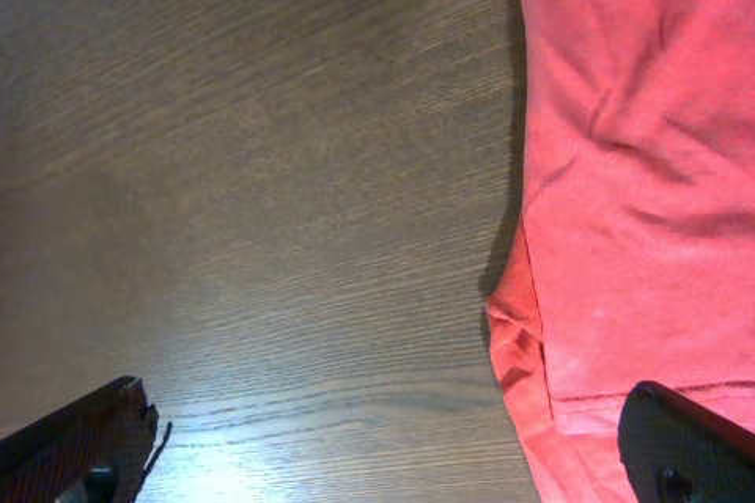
- distance from camera to the red cloth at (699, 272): 191 mm.
- the red cloth side-to-side offset relative to the gripper: Right by 117 mm.
